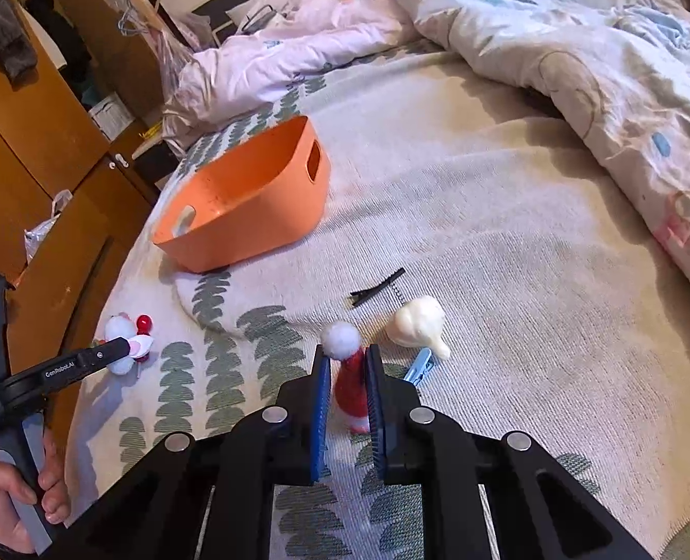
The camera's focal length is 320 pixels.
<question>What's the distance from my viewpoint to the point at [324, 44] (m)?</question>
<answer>0.549 metres from the camera.</answer>
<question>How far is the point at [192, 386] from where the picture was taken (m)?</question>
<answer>Around 0.249 metres.</answer>
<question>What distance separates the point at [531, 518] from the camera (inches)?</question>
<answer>I'd estimate 1.7 inches.</answer>
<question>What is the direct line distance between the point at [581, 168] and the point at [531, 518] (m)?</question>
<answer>Approximately 0.273 metres.</answer>
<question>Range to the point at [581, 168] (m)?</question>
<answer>Close to 0.206 metres.</answer>
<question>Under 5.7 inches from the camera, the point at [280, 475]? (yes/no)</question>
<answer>yes</answer>
